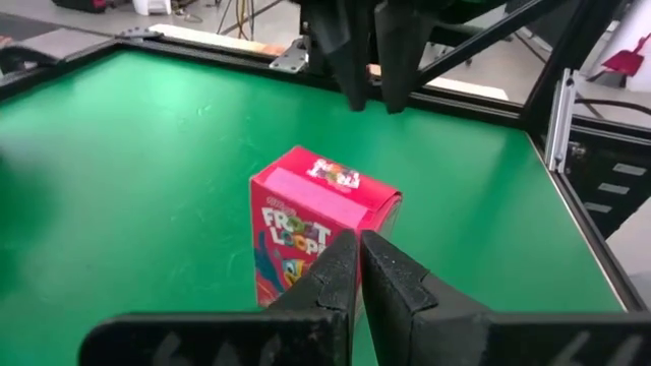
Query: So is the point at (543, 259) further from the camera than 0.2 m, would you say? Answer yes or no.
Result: Yes
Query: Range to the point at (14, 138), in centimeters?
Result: 35.8
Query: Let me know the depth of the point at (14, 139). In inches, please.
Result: 14.0
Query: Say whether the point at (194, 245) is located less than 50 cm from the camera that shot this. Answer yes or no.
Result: Yes
